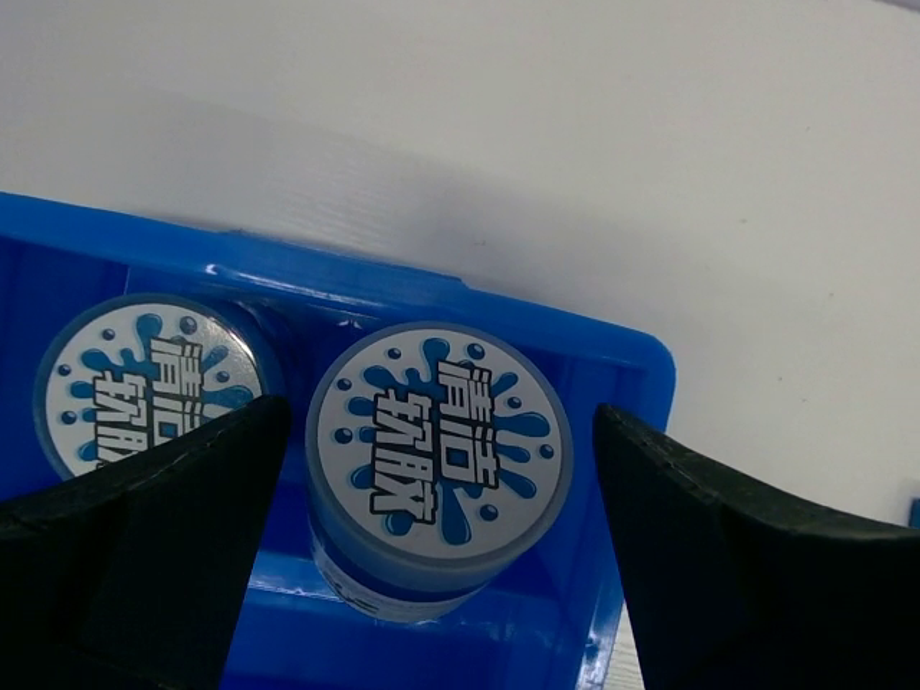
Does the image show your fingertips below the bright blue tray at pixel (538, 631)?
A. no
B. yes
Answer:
A
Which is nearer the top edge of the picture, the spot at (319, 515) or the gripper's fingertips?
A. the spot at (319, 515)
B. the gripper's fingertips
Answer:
B
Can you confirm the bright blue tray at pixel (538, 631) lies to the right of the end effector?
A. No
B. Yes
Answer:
B
